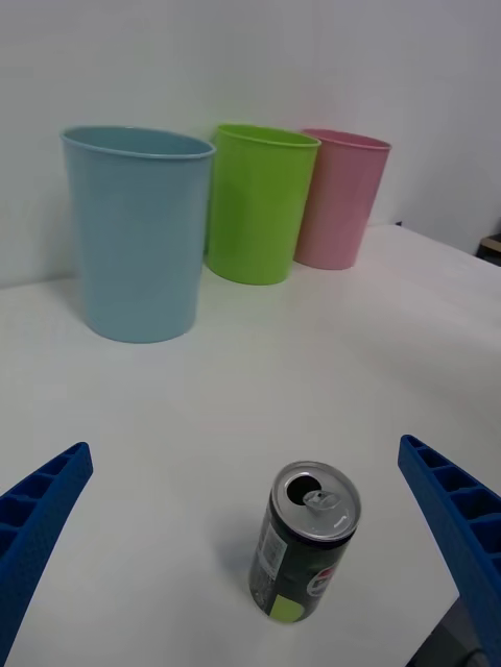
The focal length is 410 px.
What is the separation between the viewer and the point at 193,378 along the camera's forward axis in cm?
46.6

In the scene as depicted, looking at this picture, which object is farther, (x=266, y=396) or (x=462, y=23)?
(x=462, y=23)

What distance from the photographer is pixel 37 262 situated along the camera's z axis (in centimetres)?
58.5

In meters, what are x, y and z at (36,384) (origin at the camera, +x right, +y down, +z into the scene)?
(-0.222, 0.051, 0.425)

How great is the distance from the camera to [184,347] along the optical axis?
0.51 m

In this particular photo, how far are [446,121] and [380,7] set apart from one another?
1.273 feet

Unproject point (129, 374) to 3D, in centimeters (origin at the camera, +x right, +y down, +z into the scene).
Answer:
(-13.3, 4.4, 45.7)

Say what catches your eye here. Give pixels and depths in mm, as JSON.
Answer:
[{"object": "can", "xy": [304, 542], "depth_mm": 220}]

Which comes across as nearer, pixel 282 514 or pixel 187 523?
pixel 282 514

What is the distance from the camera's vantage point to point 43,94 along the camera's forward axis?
493mm

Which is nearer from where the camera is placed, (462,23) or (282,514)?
(282,514)

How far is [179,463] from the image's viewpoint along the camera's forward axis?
14.41 inches

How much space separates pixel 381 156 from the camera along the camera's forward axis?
68.6 cm

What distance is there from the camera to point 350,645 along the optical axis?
0.26 m

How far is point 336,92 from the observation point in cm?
76.2

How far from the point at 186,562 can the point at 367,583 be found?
0.13 m

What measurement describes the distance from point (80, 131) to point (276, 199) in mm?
276

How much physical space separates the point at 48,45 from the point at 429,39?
76.0 centimetres
